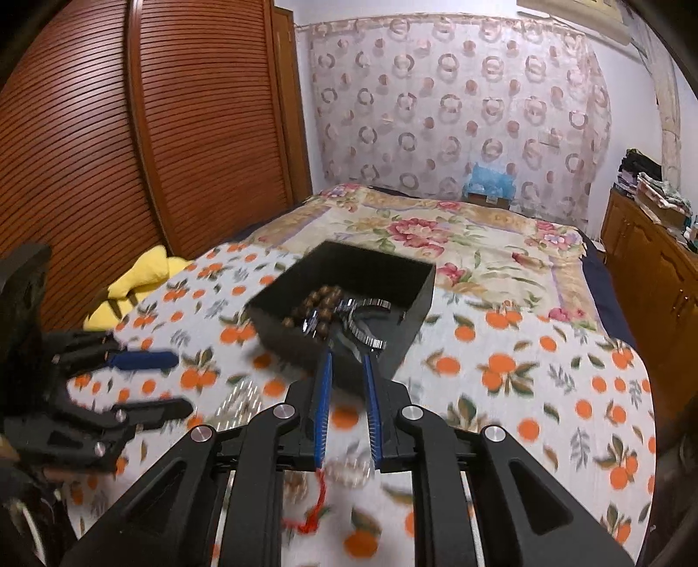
How much further from the lens than the box at 419,297 is the beads at 319,305? Measure in mm.
Answer: 52 millimeters
What is the distance between the camera and the spot at pixel 149,119? Measure in mm.
Answer: 555 millimeters
What's the camera depth reading for the floral quilt at 436,236? Measure in mm.
Answer: 1013 millimeters
Distance of the spot at pixel 453,128 from the lens? Measure in mm.
Answer: 1540 millimeters
How long would a straight line from the box at 419,297 to the floral quilt at 436,236 be? Measure in mm.
Answer: 889 millimeters
Which is nearer to us in this shot, the spot at pixel 494,307 or the spot at pixel 218,175?
Answer: the spot at pixel 494,307
